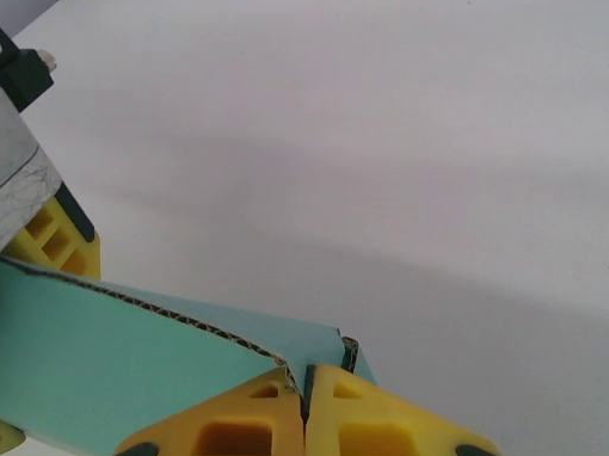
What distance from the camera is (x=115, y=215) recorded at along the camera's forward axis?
1.091 feet

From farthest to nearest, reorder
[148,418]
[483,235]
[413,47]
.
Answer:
[413,47] > [483,235] > [148,418]

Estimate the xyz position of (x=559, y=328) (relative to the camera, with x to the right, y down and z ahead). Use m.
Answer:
(0.110, 0.043, 0.199)

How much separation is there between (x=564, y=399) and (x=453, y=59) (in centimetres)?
24.2

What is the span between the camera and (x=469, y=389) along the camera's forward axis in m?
0.194

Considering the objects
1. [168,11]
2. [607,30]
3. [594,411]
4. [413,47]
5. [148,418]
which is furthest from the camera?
[168,11]

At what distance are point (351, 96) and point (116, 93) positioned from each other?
0.243m

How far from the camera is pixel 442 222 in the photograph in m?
0.249

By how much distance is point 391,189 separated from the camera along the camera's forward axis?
274 mm

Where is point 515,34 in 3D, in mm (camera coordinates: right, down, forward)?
(152, -140, 331)

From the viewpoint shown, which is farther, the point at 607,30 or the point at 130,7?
the point at 130,7

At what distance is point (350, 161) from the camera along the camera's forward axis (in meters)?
0.297

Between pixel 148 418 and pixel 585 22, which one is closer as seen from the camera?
pixel 148 418

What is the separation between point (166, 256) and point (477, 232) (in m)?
0.184

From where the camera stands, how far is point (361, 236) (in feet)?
0.850

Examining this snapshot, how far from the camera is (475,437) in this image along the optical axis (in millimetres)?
67

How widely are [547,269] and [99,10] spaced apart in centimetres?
62.0

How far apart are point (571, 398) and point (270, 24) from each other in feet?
1.294

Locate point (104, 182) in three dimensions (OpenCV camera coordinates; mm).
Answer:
(-155, -36, 362)

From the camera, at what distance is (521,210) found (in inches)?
9.45

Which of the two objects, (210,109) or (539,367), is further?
(210,109)

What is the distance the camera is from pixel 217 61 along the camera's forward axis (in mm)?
428

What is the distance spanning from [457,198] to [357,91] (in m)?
0.127
